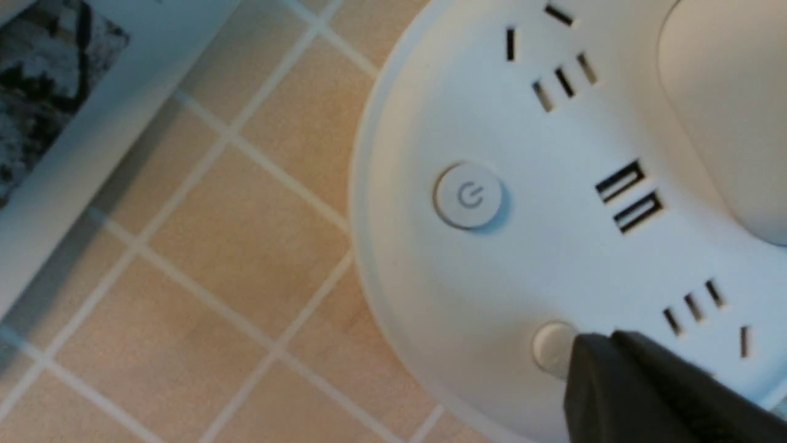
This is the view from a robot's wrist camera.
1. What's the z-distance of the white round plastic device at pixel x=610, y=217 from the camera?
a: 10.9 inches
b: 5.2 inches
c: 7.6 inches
b
